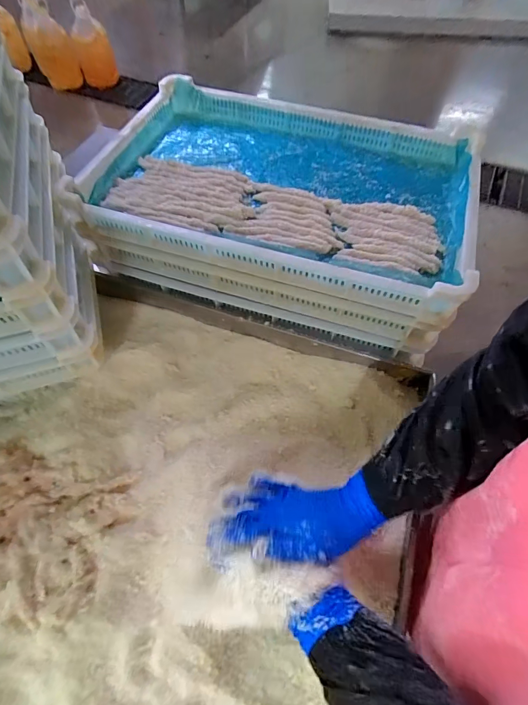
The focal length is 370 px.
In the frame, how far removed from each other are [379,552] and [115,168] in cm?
69.8

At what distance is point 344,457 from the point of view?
0.533 meters

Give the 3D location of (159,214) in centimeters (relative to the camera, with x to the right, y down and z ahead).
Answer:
(-16.3, -21.5, 57.6)

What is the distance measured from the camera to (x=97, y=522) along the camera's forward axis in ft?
1.579

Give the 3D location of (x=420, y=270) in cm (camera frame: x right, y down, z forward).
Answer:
(21.9, -11.5, 51.8)

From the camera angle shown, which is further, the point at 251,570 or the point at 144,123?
the point at 144,123

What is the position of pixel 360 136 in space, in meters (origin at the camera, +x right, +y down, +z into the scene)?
(0.179, -0.402, 0.692)

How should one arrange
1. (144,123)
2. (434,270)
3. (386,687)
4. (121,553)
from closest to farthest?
(386,687) → (121,553) → (434,270) → (144,123)

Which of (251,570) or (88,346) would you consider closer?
(251,570)

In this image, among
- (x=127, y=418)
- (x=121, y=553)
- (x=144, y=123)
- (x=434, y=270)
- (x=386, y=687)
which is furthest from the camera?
(x=144, y=123)

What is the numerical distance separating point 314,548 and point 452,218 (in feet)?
1.677

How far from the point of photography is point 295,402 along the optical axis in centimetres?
59.4

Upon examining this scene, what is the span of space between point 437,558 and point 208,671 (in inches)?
10.93

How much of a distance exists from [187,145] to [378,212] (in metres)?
0.386

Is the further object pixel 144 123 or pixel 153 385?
pixel 144 123

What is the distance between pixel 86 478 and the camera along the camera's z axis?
0.516 meters

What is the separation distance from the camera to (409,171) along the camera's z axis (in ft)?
2.121

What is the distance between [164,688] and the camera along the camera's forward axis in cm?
39.6

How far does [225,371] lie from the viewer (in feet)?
2.042

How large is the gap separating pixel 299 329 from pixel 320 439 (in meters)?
0.175

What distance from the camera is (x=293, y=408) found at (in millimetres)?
590

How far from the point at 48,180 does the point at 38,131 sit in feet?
0.305

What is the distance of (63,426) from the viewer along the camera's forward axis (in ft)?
1.786
